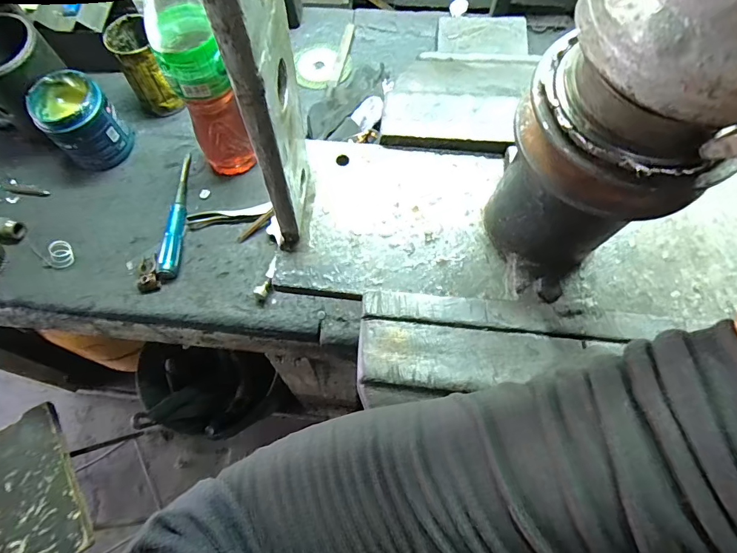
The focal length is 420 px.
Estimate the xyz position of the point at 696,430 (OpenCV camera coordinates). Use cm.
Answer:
(8.8, 4.1, 12.1)

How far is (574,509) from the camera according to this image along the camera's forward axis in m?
0.135

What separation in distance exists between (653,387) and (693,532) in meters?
0.038

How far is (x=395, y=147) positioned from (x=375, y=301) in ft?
0.370

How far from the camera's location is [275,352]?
589 millimetres

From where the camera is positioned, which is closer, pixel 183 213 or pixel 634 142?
pixel 634 142

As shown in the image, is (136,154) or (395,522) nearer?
(395,522)

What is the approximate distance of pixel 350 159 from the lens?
0.912 feet

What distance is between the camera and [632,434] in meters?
0.130

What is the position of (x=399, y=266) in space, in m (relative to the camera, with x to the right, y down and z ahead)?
(0.017, -0.006, 0.252)

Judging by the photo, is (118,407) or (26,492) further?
(118,407)

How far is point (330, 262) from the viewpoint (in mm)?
252

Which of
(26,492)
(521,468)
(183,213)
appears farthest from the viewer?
(26,492)

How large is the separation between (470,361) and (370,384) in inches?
2.07

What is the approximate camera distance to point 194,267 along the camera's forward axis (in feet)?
1.762

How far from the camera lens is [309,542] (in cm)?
16.2

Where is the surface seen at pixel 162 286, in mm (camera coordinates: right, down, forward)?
(-268, 13, 529)

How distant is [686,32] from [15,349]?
1.269 m

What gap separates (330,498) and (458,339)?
4.00 inches

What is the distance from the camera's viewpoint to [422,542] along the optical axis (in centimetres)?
15.4

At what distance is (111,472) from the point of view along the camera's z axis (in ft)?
4.152

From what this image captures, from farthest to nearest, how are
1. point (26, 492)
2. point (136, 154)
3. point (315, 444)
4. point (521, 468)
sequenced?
point (26, 492) → point (136, 154) → point (315, 444) → point (521, 468)

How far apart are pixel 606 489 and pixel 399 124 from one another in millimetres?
227
